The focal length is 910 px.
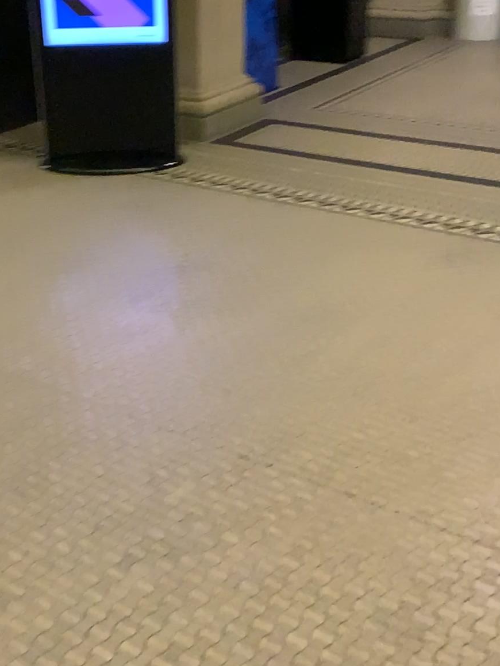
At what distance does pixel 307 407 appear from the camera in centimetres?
276

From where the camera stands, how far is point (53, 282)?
3.55 meters

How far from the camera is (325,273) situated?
3.63m

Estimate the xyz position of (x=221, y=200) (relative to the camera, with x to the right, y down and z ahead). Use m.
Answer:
(-0.14, -0.65, 4.42)

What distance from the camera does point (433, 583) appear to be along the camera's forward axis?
2119mm

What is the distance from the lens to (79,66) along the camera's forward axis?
15.1 feet

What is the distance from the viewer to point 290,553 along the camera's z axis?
2190mm

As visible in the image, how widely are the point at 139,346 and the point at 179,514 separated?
0.89 meters

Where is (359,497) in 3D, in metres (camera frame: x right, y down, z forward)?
(0.27, 0.41, 2.39)

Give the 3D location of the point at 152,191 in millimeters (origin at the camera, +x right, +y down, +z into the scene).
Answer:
(-487, -708, 4530)

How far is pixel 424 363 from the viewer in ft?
9.86

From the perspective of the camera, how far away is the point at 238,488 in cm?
240

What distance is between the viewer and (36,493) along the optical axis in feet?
7.78

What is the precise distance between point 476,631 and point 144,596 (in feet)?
2.29
